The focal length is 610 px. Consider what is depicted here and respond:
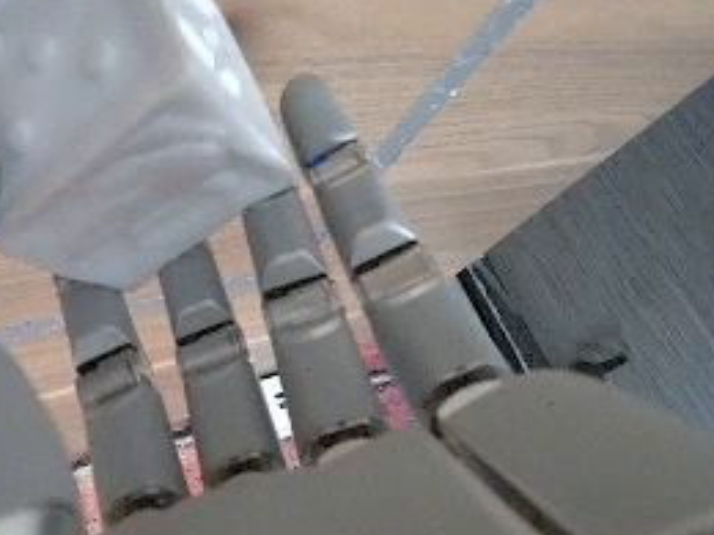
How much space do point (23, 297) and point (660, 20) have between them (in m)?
0.257

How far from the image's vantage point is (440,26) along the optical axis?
20.3 centimetres

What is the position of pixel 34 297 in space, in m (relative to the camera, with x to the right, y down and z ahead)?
(-0.111, 0.009, 0.192)

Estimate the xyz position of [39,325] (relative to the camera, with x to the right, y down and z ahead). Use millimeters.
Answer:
(-118, 19, 208)

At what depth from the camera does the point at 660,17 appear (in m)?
0.283

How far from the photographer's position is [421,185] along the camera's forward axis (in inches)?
11.54

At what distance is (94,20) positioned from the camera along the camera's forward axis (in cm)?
8.9

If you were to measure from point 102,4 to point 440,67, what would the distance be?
0.148 meters

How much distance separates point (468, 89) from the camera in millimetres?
244

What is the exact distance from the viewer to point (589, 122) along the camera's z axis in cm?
33.6

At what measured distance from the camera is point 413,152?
26.1 centimetres

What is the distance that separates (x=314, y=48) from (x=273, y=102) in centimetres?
1.7

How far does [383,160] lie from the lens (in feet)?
0.828
